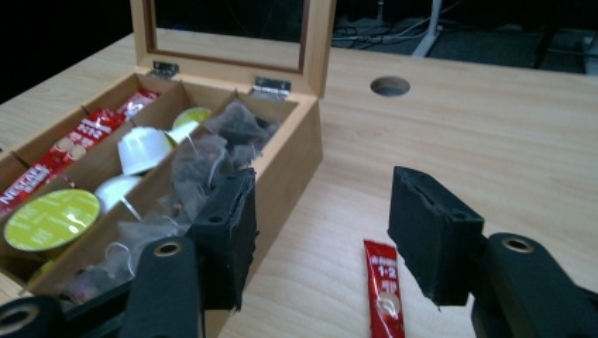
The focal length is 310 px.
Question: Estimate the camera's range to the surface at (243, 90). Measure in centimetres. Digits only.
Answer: 28.5

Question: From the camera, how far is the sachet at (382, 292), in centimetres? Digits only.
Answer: 20.6

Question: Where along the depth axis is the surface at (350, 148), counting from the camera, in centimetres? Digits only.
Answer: 32.2

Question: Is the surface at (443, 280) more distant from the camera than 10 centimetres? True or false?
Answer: False

